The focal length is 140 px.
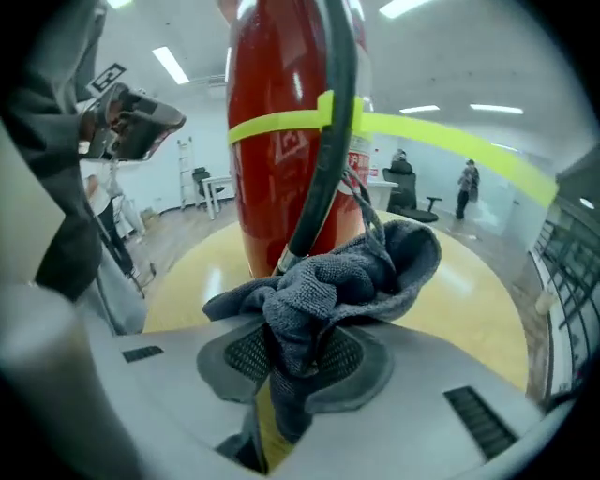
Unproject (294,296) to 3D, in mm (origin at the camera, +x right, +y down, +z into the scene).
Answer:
(-2, 31, 71)

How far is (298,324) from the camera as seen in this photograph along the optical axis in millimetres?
72

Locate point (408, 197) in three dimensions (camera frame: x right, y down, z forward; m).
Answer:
(1.462, -0.537, 1.560)

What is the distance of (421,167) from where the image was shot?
3605 mm

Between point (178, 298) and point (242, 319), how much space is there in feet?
0.499

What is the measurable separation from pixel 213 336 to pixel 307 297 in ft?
0.172

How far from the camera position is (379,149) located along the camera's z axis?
4.445 meters

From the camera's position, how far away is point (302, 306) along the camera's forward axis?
6.9 centimetres

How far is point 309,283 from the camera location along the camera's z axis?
7.5cm

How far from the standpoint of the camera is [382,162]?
4689 mm

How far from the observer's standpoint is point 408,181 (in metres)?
1.564

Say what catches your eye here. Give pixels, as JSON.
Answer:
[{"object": "black hose", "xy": [339, 112]}, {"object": "grey cloth", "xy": [328, 282]}]

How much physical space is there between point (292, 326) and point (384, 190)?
45.60 inches

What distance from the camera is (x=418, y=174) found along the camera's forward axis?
3.785 meters
